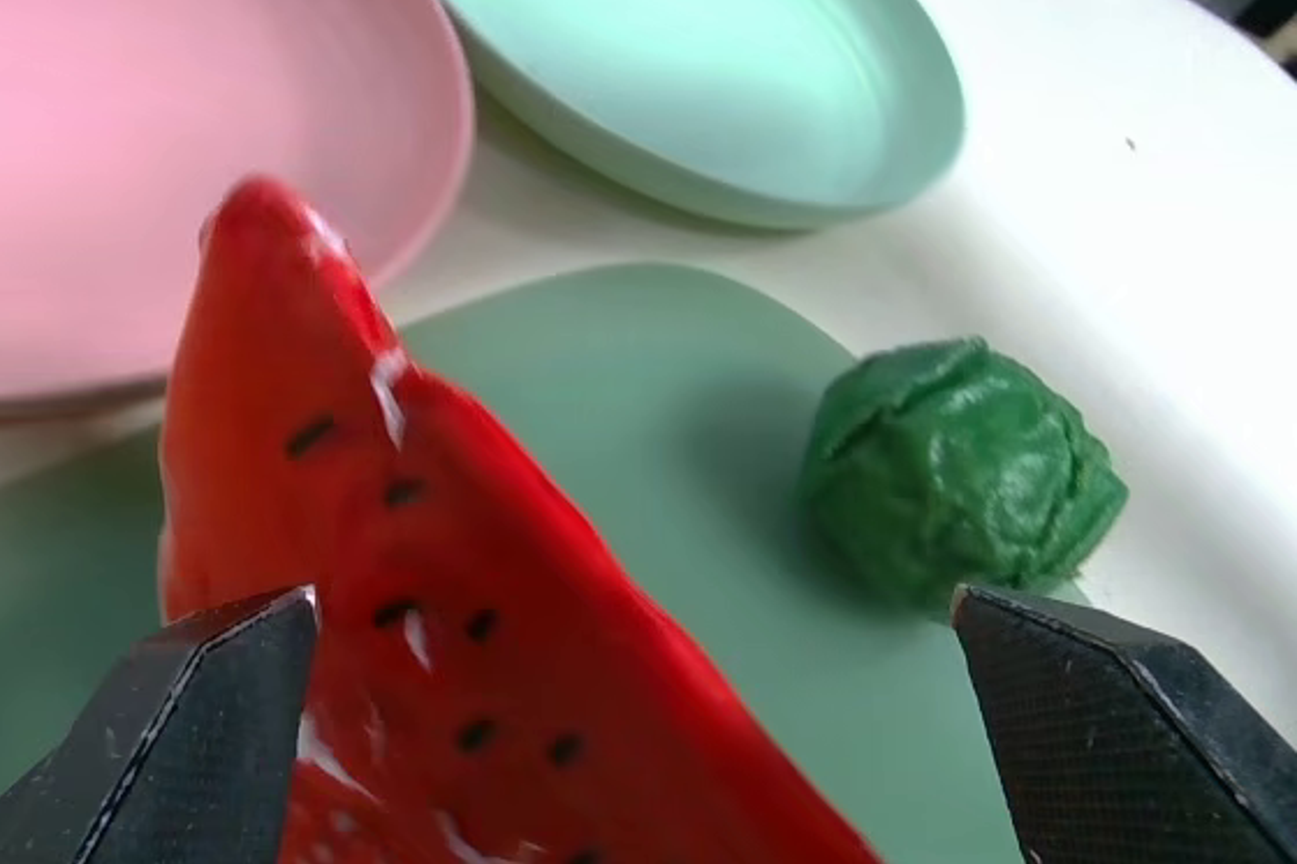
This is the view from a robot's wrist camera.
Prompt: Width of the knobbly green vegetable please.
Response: From the image, the width of the knobbly green vegetable is estimated at 5.8 cm.

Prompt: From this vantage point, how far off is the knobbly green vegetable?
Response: Looking through the camera, the knobbly green vegetable is about 17.1 cm away.

